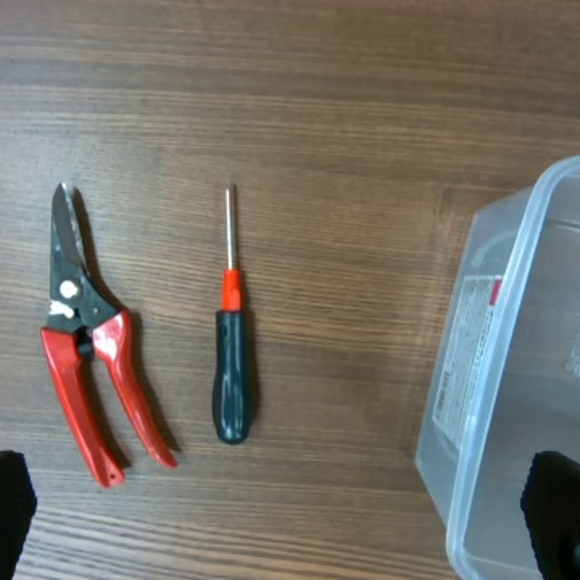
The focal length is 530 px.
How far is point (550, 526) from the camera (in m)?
0.087
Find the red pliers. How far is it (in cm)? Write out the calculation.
Position in the image: (86, 329)
Edge pixels: (46, 349), (130, 322)
Size in pixels = √((130 - 46)² + (349 - 322)²) = 88 px
True size ≈ 5.0 cm
Depth = focal length · true size / size in pixels = 530 · 5.0 / 88 = 30.1 cm
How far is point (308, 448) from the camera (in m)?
0.313
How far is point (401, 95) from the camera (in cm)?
29.9
